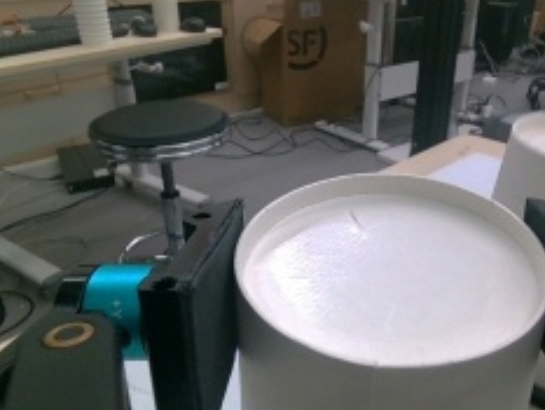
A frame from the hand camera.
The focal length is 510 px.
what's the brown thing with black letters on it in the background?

it's a cardboard box.

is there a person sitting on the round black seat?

no, it's empty

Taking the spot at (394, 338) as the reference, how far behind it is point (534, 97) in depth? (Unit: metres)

roughly 2.92 metres

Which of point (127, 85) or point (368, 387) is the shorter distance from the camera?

point (368, 387)

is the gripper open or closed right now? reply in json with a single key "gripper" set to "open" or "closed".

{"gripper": "open"}

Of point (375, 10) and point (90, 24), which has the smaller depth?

point (90, 24)

